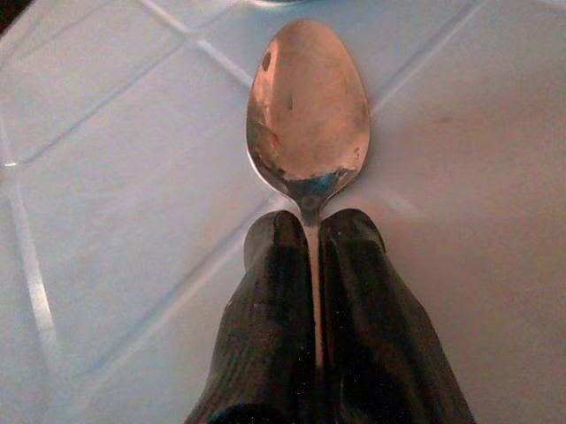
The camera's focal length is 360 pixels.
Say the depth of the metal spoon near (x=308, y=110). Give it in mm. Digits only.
121

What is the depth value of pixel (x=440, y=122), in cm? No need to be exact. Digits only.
12

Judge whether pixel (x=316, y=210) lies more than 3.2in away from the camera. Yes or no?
yes

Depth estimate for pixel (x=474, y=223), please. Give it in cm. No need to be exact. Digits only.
10

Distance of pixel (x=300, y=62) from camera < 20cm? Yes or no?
yes

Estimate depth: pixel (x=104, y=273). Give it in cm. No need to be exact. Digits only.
11

